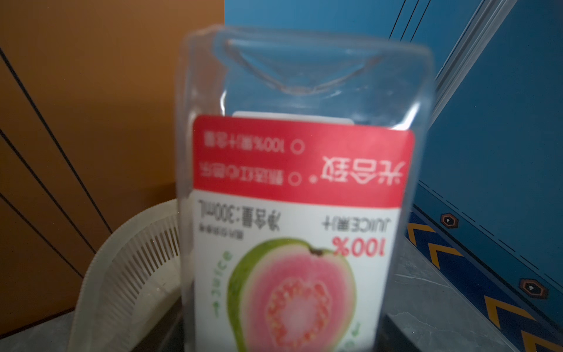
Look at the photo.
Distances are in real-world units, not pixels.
> Distance from the point at (44, 33) to the point at (79, 51)?
24 mm
> Estimate depth: the point at (493, 122).
478 mm
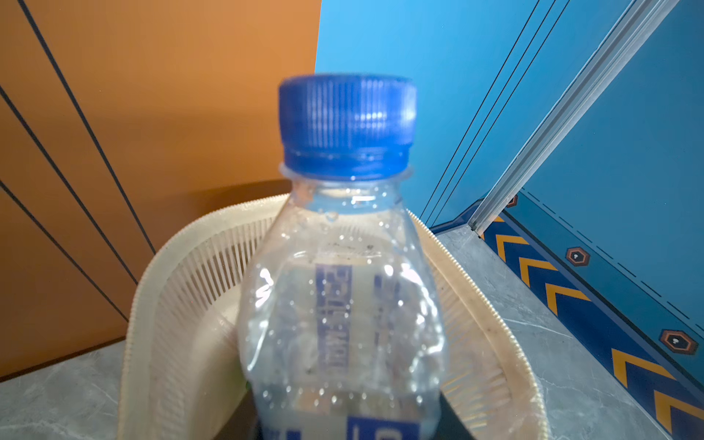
> Distance from the point at (635, 320) to the point at (467, 208)?
393 mm
> Estimate depth: the point at (199, 272).
223 mm
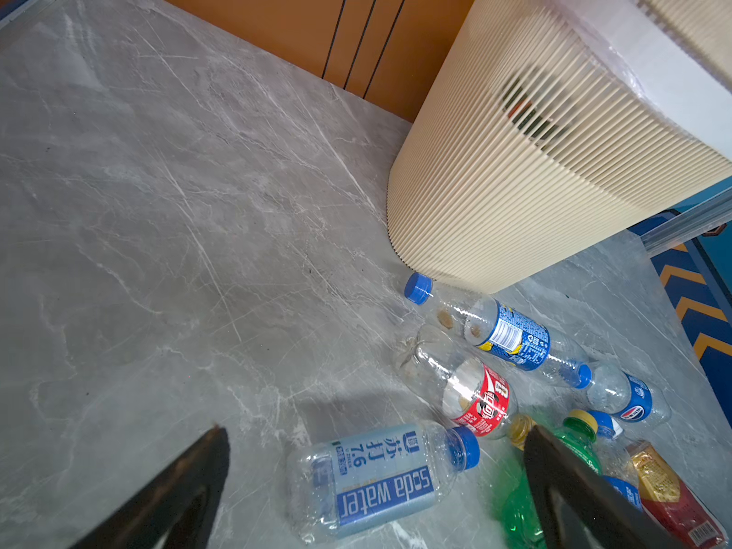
> Distance from the point at (172, 47) to the point at (88, 86)?
117 mm
> Estimate depth: the point at (192, 176).
327 mm
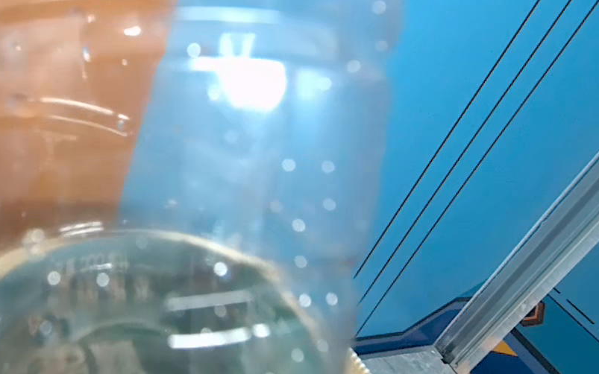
> Distance from the point at (560, 88) to the point at (417, 360)?
385 mm
> Estimate depth: the point at (417, 360).
797 mm
